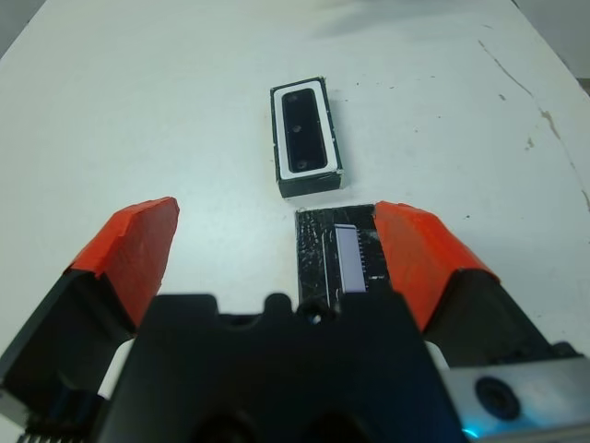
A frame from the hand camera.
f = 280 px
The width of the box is 0.046 m.
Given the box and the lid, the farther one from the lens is the box.
